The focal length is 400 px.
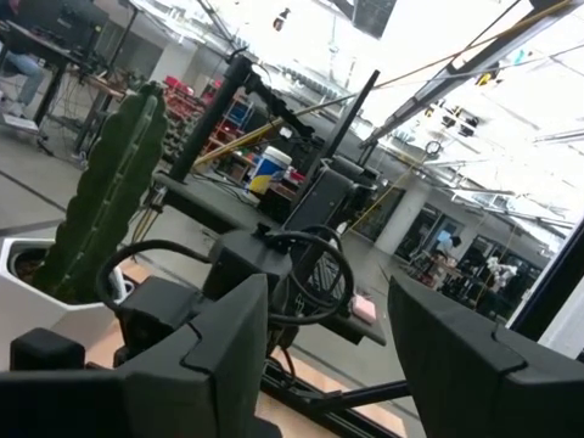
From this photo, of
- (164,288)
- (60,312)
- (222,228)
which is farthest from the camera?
(222,228)

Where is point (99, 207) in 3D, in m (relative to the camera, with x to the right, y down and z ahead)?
(-0.189, -0.011, 0.386)

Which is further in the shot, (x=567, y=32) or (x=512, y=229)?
(x=512, y=229)

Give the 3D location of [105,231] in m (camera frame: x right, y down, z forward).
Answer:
(-0.189, 0.013, 0.398)

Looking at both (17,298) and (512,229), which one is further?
(512,229)

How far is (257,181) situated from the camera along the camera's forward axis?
1341 mm

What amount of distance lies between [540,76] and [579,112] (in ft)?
1.56

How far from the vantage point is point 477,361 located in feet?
0.21

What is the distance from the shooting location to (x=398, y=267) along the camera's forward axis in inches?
184.45

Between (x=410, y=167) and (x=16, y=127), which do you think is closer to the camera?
(x=16, y=127)

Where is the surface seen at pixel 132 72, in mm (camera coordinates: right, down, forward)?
(-1824, -1672, 4492)

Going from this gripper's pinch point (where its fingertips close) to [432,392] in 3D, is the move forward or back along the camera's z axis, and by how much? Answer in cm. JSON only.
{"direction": "back", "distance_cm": 3.0}

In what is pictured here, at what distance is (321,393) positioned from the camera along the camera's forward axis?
725 millimetres

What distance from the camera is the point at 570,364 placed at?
2.36 inches

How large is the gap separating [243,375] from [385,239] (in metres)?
4.86

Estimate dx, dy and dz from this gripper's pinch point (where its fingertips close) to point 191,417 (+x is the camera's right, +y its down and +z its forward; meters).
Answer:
(-0.023, 0.005, -0.061)

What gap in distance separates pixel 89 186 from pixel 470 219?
4.71 m

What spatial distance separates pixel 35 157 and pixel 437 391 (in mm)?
4235

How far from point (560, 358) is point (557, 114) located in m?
4.21

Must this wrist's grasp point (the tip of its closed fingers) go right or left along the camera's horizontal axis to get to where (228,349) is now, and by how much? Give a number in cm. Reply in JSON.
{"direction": "left", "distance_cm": 2.1}

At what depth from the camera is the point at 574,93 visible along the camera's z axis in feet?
10.03

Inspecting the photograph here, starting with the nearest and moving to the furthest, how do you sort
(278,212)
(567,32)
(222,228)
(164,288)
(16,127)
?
(164,288)
(222,228)
(278,212)
(567,32)
(16,127)

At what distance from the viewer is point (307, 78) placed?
444.1 centimetres

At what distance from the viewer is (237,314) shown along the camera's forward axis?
0.08 metres

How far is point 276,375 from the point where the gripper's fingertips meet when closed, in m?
0.65

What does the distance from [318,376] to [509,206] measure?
4.24 meters

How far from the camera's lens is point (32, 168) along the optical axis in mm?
3289
